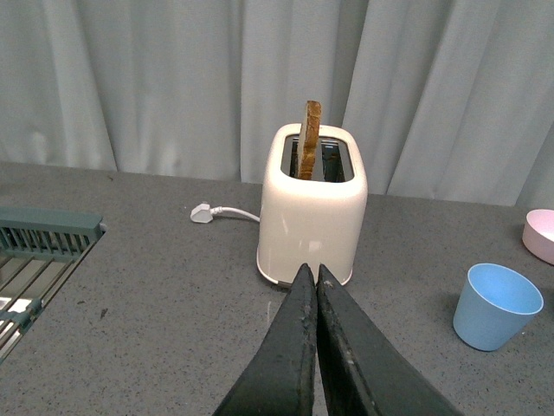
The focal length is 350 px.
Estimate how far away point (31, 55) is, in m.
0.636
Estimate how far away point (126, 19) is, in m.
0.585
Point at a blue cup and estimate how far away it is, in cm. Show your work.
Location: (486, 325)
Edge pixels: (458, 336), (519, 274)
Size in pixels = √((519 − 458)² + (336 − 274)²) = 87 px
Real size ≈ 10.4 cm
Distance = focal length × real size / size in pixels = 350 × 10.4 / 87 = 41.8 cm
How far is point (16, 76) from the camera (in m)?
0.653
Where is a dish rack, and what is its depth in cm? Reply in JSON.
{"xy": [45, 243], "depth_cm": 59.7}
